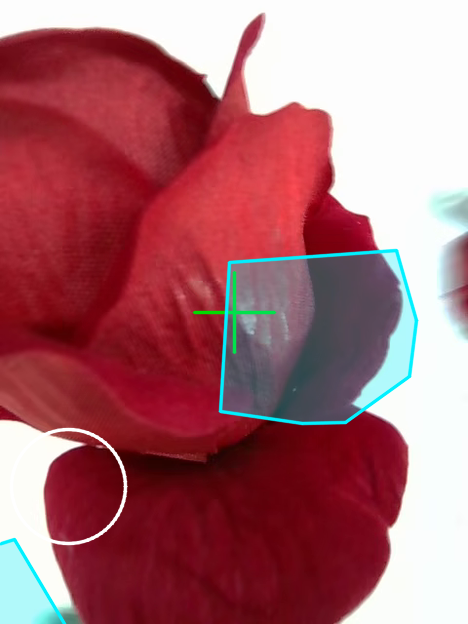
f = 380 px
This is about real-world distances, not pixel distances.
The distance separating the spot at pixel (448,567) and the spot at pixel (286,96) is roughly 490 mm.
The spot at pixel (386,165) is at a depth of 240 mm.
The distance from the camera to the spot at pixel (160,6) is 175 mm.
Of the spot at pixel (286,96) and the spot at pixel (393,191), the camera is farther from the spot at pixel (393,191).
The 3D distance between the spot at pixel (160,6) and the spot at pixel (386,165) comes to 154 mm.
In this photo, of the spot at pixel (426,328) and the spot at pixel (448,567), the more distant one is the spot at pixel (448,567).
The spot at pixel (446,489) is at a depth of 355 mm.
